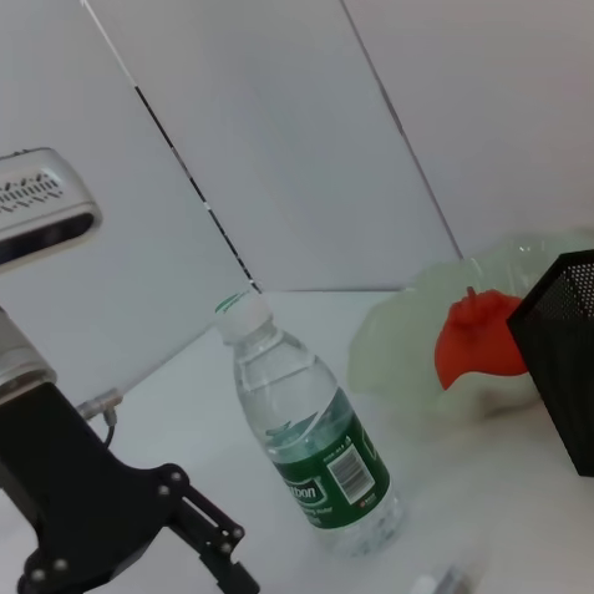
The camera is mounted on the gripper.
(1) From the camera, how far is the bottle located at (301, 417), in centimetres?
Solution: Roughly 43.6 centimetres.
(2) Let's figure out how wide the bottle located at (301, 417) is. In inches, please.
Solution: Roughly 2.3 inches.
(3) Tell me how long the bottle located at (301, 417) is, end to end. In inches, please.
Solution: Roughly 7.2 inches.
